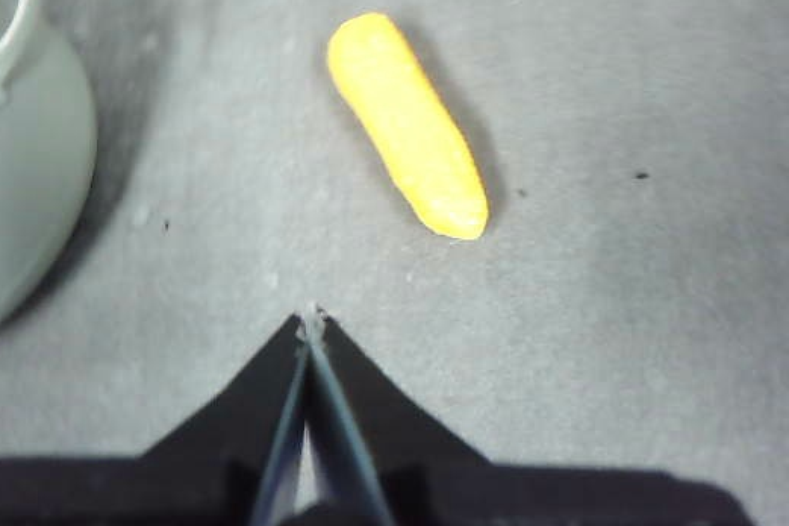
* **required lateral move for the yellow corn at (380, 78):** right
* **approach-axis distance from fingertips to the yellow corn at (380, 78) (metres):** 0.220
